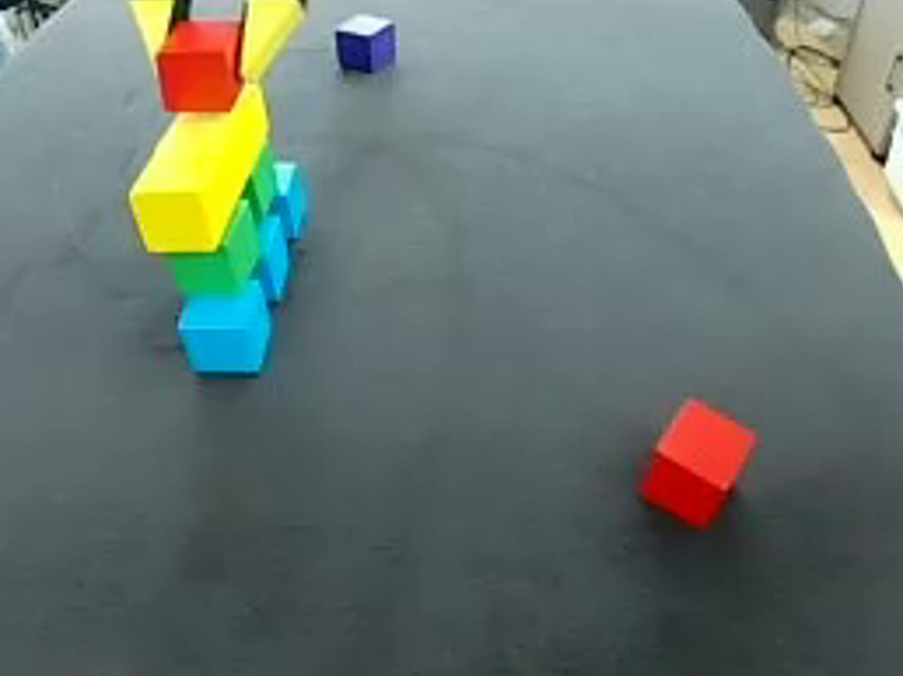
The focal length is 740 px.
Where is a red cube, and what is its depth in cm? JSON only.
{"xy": [694, 471], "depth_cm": 24.8}
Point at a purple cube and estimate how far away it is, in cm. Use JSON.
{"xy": [365, 36], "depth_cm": 45.0}
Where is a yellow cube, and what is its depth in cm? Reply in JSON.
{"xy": [187, 190], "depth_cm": 25.6}
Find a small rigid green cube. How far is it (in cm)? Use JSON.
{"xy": [218, 271], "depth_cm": 29.0}
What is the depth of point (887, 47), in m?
1.521
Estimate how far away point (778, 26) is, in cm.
209.8
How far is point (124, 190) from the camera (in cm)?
41.0
